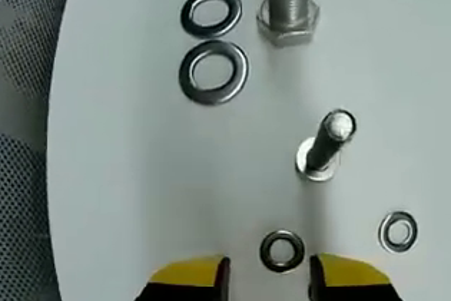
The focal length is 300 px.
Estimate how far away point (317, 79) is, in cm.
14.7
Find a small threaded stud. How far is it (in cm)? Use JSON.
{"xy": [325, 142], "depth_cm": 8.5}
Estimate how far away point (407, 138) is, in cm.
13.4
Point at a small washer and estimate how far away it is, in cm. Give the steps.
Pixel: (282, 251)
Opposite edges: (259, 251), (304, 251)
Size in pixels = 304 - 259 = 45 px
Real size ≈ 2.0 cm
Depth = focal length * real size / size in pixels = 300 * 2.0 / 45 = 13.3 cm
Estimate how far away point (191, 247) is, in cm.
13.0
